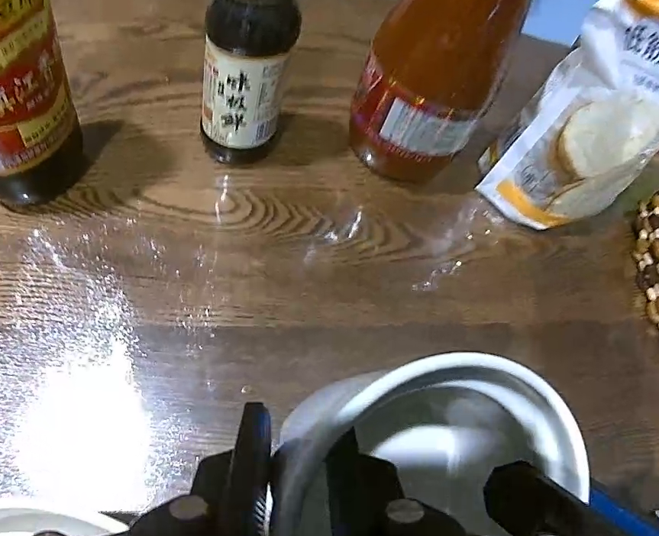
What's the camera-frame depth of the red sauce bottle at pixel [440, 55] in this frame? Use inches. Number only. 7.9
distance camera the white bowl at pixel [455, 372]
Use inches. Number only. 4.0
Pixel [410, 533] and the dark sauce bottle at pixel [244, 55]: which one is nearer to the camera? pixel [410, 533]
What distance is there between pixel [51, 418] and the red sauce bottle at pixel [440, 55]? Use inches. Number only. 9.7
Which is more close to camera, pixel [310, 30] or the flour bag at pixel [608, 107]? flour bag at pixel [608, 107]
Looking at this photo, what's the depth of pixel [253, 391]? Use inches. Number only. 8.1
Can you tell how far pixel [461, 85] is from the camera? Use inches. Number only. 8.3
